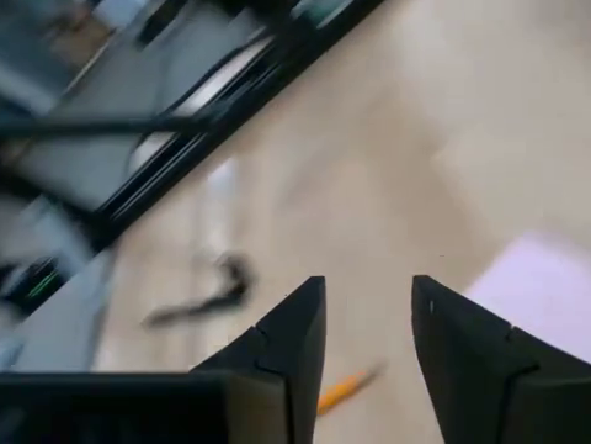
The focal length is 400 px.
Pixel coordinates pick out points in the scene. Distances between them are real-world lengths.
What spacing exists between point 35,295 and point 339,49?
59.6 cm

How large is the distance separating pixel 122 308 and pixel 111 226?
5.51 inches

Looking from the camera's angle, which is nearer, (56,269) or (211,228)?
(211,228)

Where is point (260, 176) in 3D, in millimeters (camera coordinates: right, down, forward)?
(-33, -43, 386)

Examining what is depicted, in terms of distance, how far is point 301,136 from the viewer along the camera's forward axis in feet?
1.213

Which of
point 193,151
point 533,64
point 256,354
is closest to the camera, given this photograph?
point 256,354

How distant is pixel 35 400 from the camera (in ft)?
0.118

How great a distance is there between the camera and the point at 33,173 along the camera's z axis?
50.4 cm

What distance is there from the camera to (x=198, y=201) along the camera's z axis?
451 mm

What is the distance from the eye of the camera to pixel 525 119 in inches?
8.53

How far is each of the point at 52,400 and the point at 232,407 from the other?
0.050 ft

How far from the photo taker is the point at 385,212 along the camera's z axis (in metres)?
0.258

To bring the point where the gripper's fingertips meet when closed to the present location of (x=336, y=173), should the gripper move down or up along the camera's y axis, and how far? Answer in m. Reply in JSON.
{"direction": "up", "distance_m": 0.057}

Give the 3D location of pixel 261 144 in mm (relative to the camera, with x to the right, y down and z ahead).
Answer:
(-34, -79, 411)

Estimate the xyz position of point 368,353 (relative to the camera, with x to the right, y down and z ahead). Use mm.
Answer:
(42, 74, 222)

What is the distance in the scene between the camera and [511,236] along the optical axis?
19.4 cm

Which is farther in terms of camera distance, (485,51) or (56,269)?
(56,269)

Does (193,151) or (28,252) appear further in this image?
(28,252)

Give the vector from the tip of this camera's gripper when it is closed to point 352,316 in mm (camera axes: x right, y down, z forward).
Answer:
(16, 38, 132)

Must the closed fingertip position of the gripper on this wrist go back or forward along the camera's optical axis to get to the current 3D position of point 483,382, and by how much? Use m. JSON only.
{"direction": "back", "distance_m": 0.047}

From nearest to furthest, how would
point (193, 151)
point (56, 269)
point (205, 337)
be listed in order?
point (205, 337) → point (193, 151) → point (56, 269)

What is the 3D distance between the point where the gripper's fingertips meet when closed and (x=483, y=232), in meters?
0.128

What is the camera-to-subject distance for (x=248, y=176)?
15.83 inches

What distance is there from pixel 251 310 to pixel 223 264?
0.069m

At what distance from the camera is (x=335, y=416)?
0.716 feet

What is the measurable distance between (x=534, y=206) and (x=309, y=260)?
150 millimetres

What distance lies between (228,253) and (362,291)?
0.159 meters
